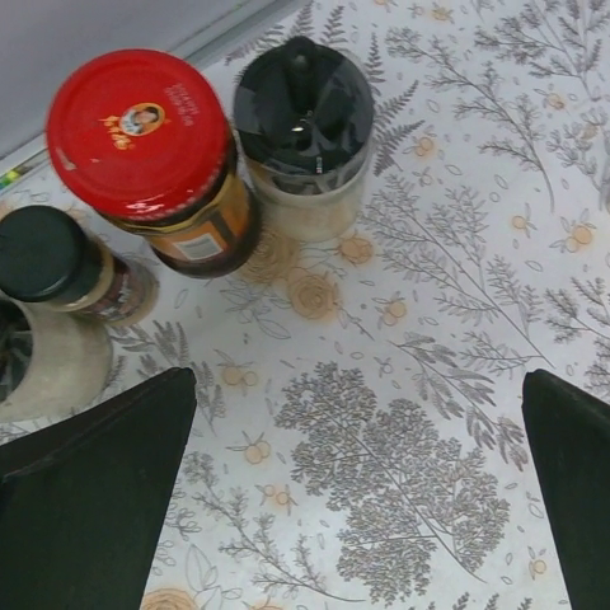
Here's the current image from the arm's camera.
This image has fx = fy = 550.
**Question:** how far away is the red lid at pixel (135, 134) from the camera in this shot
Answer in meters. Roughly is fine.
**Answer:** About 0.20 m.

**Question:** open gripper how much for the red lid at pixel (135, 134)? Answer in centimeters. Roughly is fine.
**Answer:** About 6 cm across.

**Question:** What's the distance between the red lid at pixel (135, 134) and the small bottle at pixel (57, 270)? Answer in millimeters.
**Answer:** About 67 mm apart.

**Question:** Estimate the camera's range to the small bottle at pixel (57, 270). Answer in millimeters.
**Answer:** It's about 221 mm away.

